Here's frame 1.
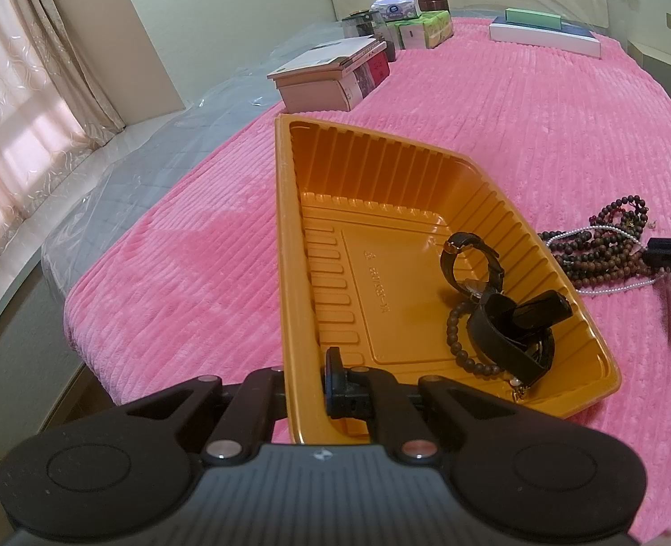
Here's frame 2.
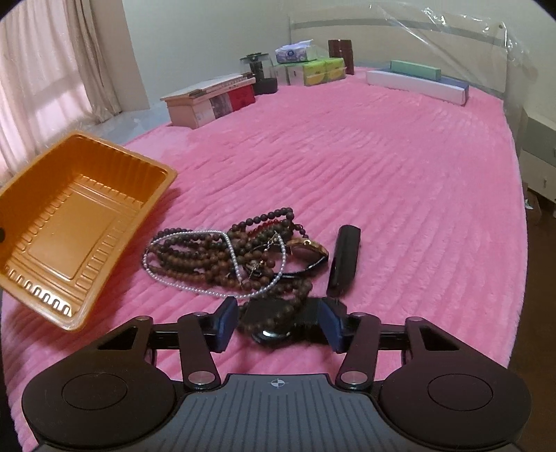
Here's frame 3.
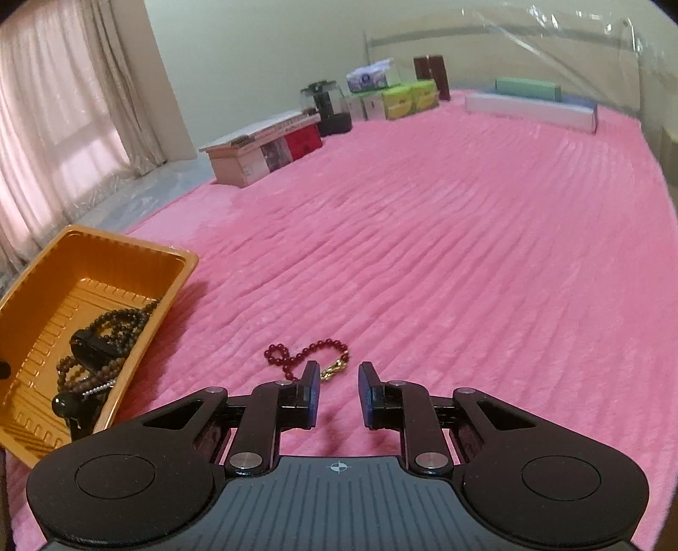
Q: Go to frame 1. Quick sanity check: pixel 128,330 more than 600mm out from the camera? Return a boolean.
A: False
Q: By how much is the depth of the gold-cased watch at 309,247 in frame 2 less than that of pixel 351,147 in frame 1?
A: 58mm.
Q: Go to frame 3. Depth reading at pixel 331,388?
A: 212mm.
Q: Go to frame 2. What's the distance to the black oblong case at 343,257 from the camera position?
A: 219mm.
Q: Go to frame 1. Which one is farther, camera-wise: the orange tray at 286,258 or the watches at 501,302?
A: The watches.
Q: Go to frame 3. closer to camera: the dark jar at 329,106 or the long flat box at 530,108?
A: The long flat box.
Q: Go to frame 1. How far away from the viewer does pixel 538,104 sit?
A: 443mm.
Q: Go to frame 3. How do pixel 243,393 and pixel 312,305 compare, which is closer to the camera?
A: Pixel 243,393.
